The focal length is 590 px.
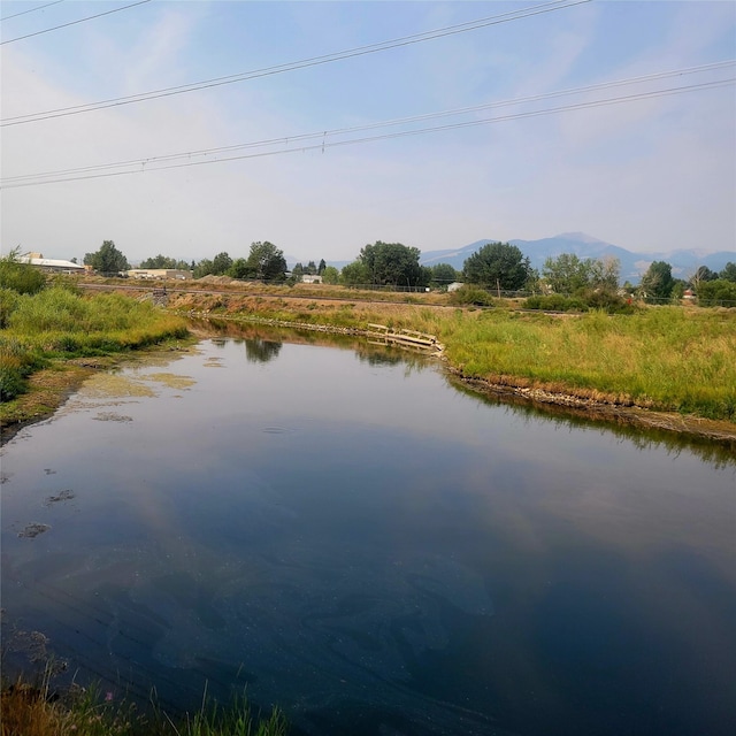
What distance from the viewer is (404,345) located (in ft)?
107

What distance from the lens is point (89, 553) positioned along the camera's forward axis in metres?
6.50

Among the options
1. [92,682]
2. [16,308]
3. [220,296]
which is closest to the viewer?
[92,682]

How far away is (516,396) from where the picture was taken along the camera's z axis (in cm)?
1777

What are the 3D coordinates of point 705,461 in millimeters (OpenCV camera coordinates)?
(6806, 1890, 11867)

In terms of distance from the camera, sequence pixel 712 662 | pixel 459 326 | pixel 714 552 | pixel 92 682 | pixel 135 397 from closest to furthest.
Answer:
pixel 92 682 → pixel 712 662 → pixel 714 552 → pixel 135 397 → pixel 459 326

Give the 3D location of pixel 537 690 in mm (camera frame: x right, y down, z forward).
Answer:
(1401, 2664, 4859)

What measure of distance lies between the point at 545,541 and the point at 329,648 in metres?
3.64

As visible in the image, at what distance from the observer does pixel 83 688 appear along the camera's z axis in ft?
14.4

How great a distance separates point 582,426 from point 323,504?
8.53m

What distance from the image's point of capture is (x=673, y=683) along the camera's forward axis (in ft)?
16.5

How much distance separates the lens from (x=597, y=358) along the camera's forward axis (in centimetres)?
1895

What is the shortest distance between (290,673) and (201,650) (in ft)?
2.71

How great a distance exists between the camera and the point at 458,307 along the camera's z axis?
43.1 meters

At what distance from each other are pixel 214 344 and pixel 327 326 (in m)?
13.0

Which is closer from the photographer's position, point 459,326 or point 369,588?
point 369,588

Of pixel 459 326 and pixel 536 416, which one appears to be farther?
pixel 459 326

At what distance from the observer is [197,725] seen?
12.5 feet

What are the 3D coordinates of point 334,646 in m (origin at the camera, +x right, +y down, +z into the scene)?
(-0.30, 2.49, 5.26)

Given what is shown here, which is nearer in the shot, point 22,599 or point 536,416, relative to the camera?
point 22,599

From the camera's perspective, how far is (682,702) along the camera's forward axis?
15.8 ft

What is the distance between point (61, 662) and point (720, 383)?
16100mm

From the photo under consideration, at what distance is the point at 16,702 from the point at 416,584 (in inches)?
152
